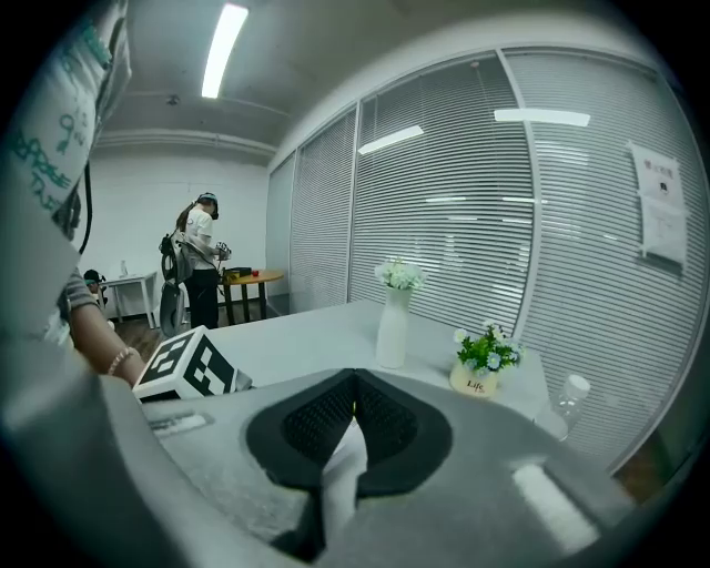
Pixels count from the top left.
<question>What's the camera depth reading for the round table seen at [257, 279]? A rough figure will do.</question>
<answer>approximately 1651 millimetres</answer>
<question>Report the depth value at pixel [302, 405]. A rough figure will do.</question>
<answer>approximately 61 millimetres</answer>
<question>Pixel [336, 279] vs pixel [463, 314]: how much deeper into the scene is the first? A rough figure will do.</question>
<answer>approximately 666 millimetres</answer>
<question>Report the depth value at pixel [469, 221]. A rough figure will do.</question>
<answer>approximately 697 millimetres</answer>
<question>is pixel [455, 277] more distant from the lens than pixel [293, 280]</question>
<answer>no</answer>
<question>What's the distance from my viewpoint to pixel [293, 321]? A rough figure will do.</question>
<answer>approximately 733 millimetres</answer>
